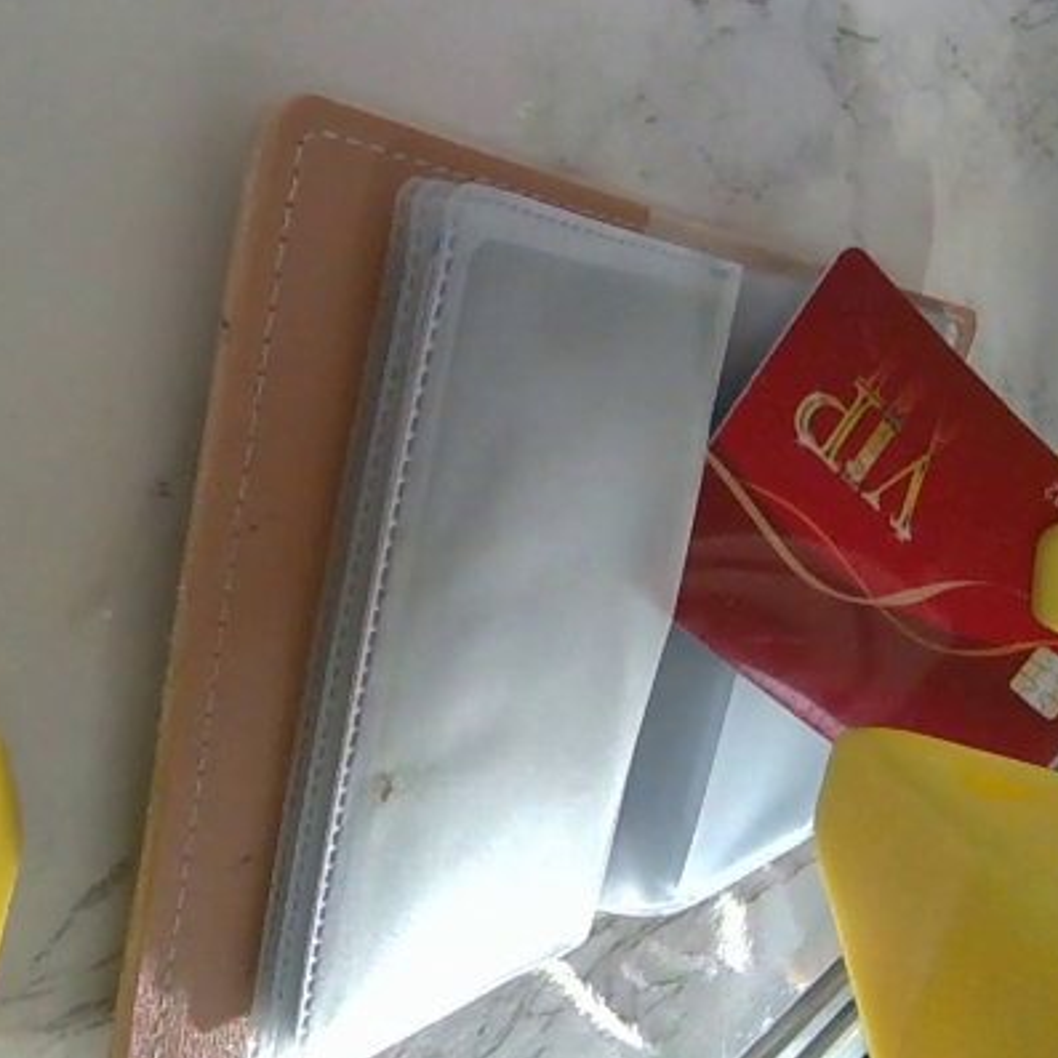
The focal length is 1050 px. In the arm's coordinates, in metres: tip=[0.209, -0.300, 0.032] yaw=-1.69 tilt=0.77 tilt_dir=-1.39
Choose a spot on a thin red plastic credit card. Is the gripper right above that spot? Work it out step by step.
Thin red plastic credit card: pixel (838, 592)
Where the gripper would land: (357, 742)
Error right in the image ≈ 0.077 m
Error up in the image ≈ -0.004 m
Image right, in the arm's axes = (cos(yaw), sin(yaw)) = (cos(-1.69), sin(-1.69)) = (-0.119, -0.993)
Image up, in the arm's axes = (-sin(yaw), cos(yaw)) = (0.993, -0.119)
Move = error right · image right + error up · image up = 0.077 · (-0.119, -0.993) + (-0.004) · (0.993, -0.119) = (-0.013, -0.076) m
Goal = tip + move = (0.209, -0.300) + (-0.013, -0.076) = (0.196, -0.376) m
Length of the move = √((-0.013)² + (-0.076)²) = 0.077 m
Lined up (within 0.02 m)? 0.077 ≥ 0.02, so no
